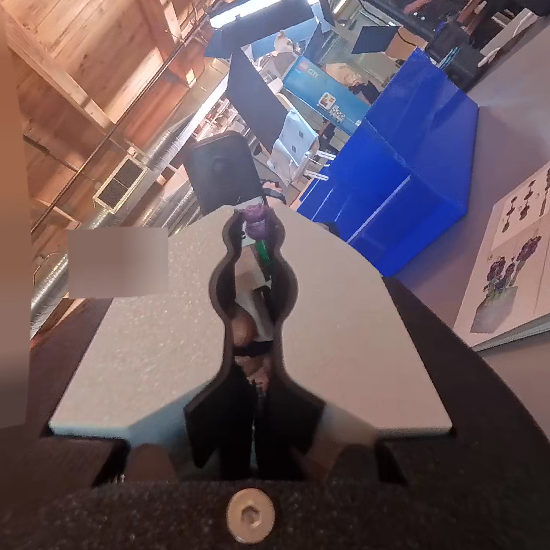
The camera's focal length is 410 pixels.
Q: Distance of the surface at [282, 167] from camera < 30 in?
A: nope
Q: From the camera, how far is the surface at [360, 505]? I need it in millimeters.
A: 55 mm
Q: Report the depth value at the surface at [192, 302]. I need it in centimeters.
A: 8.8 cm
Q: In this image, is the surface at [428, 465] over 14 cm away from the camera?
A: nope
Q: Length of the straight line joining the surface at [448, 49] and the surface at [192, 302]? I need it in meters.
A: 0.726 m
